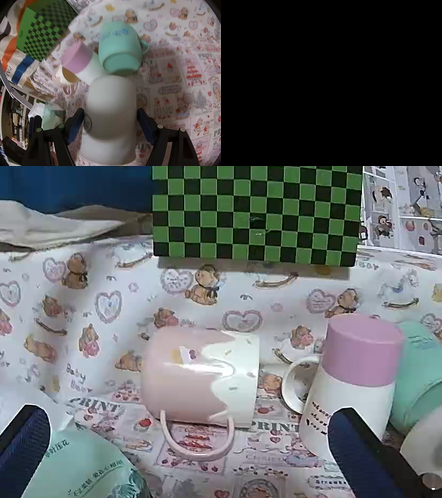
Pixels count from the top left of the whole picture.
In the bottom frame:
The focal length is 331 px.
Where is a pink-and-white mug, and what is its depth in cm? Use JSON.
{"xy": [199, 378], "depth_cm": 24.7}
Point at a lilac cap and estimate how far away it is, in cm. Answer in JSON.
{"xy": [349, 378], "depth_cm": 21.4}
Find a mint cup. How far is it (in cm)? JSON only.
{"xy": [429, 378], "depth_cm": 20.9}
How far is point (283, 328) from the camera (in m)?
0.298
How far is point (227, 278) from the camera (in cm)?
28.7
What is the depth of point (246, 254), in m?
0.265
